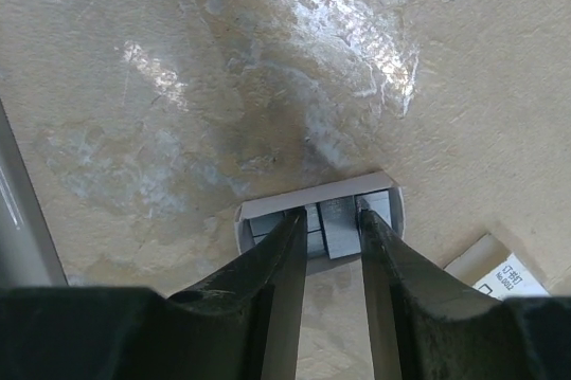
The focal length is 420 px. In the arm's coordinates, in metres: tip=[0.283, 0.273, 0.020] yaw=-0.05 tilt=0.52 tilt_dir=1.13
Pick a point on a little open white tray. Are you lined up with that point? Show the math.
Little open white tray: at (317, 200)
Going straight down, the gripper lands at: (329, 213)
Offset right in the picture ~ -0.004 m
Offset up in the picture ~ 0.006 m
Picture right, in the arm's axes = (cos(yaw), sin(yaw)) = (cos(-0.05), sin(-0.05)) = (0.999, -0.050)
Picture up, in the arm's axes = (-sin(yaw), cos(yaw)) = (0.050, 0.999)
Move = offset right * picture right + offset up * picture up = -0.004 * (0.999, -0.050) + 0.006 * (0.050, 0.999) = (-0.004, 0.006) m
New position = tip + move = (0.283, 0.273) + (-0.004, 0.006) = (0.279, 0.279) m
Length of the move = sqrt((-0.004)**2 + 0.006**2) = 0.007 m
Lined up (within 0.02 m)? 0.007 < 0.02, so yes
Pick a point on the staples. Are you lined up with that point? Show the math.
Staples: at (336, 223)
Going straight down, the gripper lands at: (329, 213)
Offset right in the picture ~ 0.002 m
Offset up in the picture ~ -0.006 m
Picture right, in the arm's axes = (cos(yaw), sin(yaw)) = (cos(-0.05), sin(-0.05)) = (0.999, -0.050)
Picture up, in the arm's axes = (-sin(yaw), cos(yaw)) = (0.050, 0.999)
Move = offset right * picture right + offset up * picture up = 0.002 * (0.999, -0.050) + (-0.006) * (0.050, 0.999) = (0.002, -0.006) m
New position = tip + move = (0.283, 0.273) + (0.002, -0.006) = (0.285, 0.267) m
Length of the move = sqrt(0.002**2 + (-0.006)**2) = 0.006 m
Lined up (within 0.02 m)? 0.006 < 0.02, so yes
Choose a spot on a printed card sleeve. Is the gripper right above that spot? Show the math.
Printed card sleeve: at (494, 274)
Going straight down, the gripper lands at: (329, 213)
Offset right in the picture ~ 0.067 m
Offset up in the picture ~ -0.032 m
Picture right, in the arm's axes = (cos(yaw), sin(yaw)) = (cos(-0.05), sin(-0.05)) = (0.999, -0.050)
Picture up, in the arm's axes = (-sin(yaw), cos(yaw)) = (0.050, 0.999)
Move = offset right * picture right + offset up * picture up = 0.067 * (0.999, -0.050) + (-0.032) * (0.050, 0.999) = (0.065, -0.035) m
New position = tip + move = (0.283, 0.273) + (0.065, -0.035) = (0.348, 0.238) m
Length of the move = sqrt(0.065**2 + (-0.035)**2) = 0.074 m
Lined up (within 0.02 m)? 0.074 >= 0.02, so no
